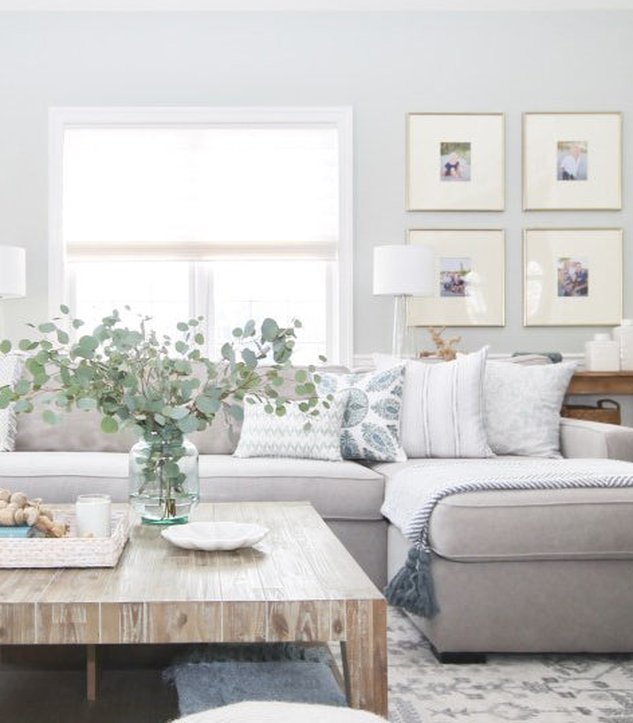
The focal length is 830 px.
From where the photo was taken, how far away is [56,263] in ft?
14.8

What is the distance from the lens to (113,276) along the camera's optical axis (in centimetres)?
465

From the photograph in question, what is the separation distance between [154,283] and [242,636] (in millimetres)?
3591

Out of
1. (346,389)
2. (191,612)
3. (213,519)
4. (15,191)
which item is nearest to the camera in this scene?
(191,612)

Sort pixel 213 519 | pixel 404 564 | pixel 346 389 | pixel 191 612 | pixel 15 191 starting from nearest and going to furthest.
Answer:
1. pixel 191 612
2. pixel 213 519
3. pixel 404 564
4. pixel 346 389
5. pixel 15 191

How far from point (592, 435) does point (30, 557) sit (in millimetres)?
2119

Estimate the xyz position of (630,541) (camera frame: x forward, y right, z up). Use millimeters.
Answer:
(2161, 813, -466)

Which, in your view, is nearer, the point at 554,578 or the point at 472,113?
the point at 554,578

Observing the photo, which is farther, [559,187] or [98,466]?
[559,187]

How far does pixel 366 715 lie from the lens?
3.30ft

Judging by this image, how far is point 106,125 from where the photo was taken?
4.56 metres

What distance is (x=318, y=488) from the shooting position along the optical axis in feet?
8.83

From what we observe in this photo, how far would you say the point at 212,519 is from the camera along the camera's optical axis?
1.96 metres

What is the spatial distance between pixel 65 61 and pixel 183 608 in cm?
403

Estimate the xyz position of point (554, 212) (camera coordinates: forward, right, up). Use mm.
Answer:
(4725, 1324, 826)

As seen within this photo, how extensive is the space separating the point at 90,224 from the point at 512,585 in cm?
328

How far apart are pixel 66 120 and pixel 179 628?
12.7ft

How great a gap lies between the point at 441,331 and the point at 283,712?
375 centimetres

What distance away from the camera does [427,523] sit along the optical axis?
2.23 meters

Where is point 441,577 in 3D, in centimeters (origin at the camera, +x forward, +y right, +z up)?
(216, 33, -56)

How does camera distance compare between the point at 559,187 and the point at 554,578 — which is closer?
the point at 554,578

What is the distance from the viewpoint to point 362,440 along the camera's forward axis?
3048mm

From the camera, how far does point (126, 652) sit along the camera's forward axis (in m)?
1.73
